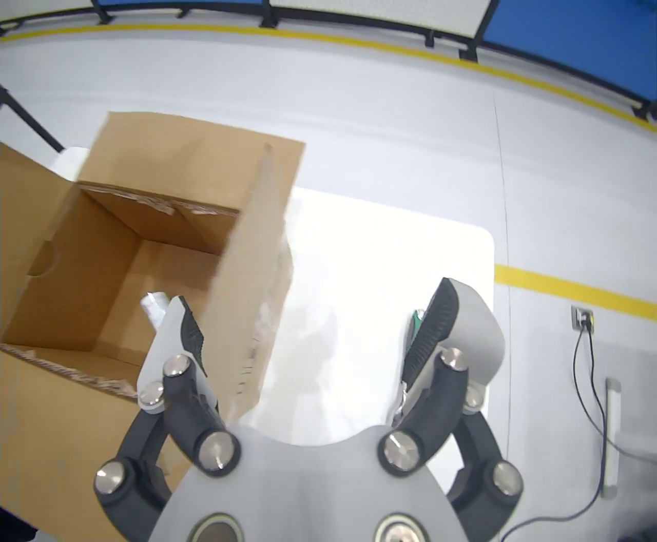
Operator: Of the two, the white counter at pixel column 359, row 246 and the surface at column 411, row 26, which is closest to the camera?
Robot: the white counter at pixel column 359, row 246
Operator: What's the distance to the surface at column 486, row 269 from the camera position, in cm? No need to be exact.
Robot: 46 cm
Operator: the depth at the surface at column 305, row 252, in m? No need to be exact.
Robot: 0.46 m
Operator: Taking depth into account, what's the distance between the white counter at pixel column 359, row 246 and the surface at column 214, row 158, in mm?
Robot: 275 mm
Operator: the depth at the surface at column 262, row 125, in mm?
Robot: 1387 mm
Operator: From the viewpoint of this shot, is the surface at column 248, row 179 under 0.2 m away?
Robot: no
